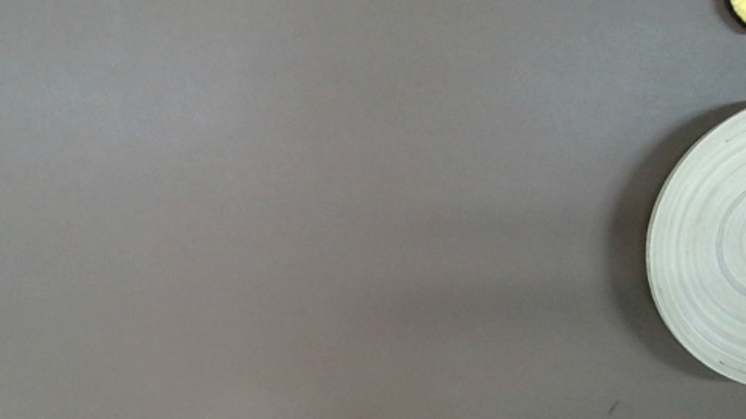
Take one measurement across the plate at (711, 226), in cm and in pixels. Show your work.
Actual size ≈ 24.5 cm
Opposite edges: (710, 131), (710, 367)
Size in pixels = 367 − 131 = 236 px
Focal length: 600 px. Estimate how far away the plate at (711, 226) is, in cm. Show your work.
Distance = focal length × actual size ÷ size in pixels = 600 × 24.5 ÷ 236 = 62.3 cm
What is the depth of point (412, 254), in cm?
64.6
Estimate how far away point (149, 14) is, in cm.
62.0
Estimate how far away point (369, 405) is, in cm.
67.6
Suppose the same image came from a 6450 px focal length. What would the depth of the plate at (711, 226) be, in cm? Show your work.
Distance = focal length × actual size ÷ size in pixels = 6450 × 24.5 ÷ 236 = 669.6 cm
